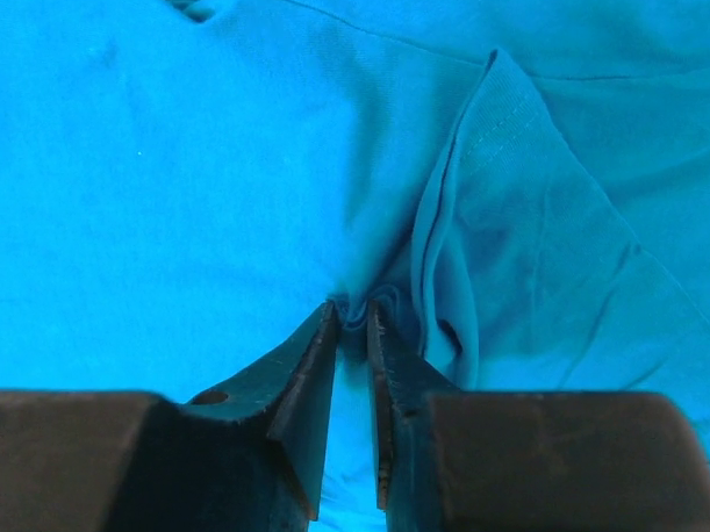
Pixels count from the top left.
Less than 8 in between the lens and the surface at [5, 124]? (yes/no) Yes
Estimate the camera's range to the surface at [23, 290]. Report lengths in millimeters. Roughly 164 mm.
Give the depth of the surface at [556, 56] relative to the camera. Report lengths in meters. The surface at [556, 56] sits about 0.124 m away.
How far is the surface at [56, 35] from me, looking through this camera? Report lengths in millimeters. I'd say 129 mm.
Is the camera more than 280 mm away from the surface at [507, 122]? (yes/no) No
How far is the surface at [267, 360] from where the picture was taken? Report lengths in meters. It's 0.099 m away.
